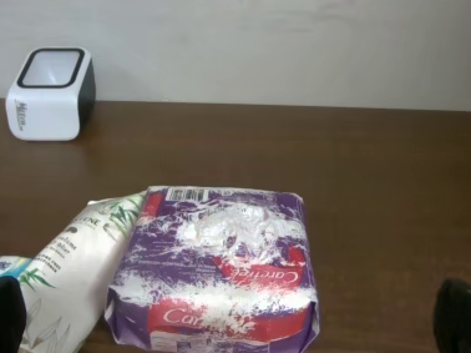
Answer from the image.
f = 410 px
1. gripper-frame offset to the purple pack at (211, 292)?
0.008 m to the left, 0.104 m down, 0.112 m forward.
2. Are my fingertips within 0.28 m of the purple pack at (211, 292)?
Yes.
